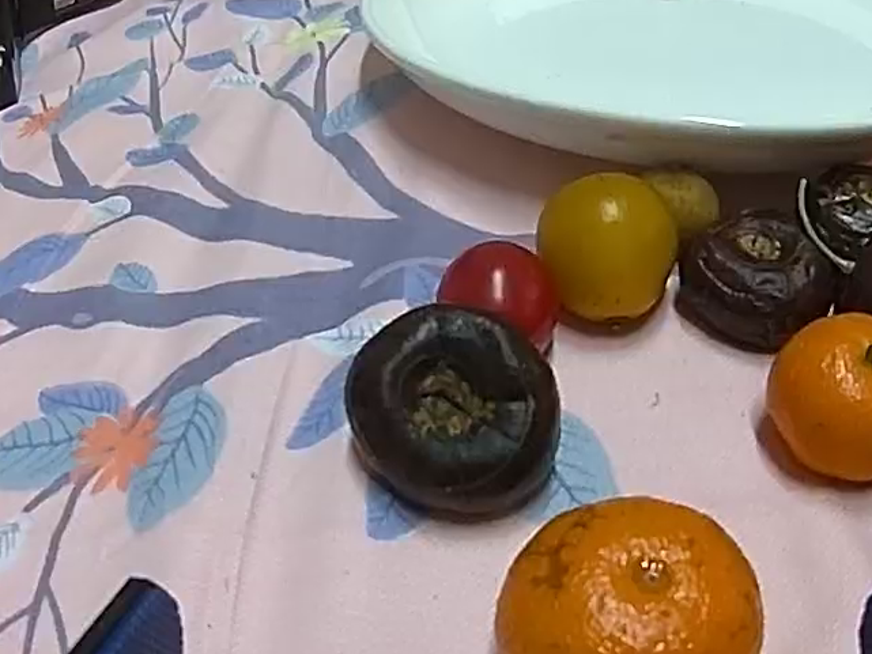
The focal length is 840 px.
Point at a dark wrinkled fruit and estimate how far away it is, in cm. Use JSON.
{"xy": [452, 405], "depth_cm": 17.1}
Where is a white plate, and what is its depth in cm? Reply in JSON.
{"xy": [626, 30], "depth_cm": 33.2}
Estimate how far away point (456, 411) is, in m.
0.17
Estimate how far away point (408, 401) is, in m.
0.17
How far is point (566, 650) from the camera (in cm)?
12.3
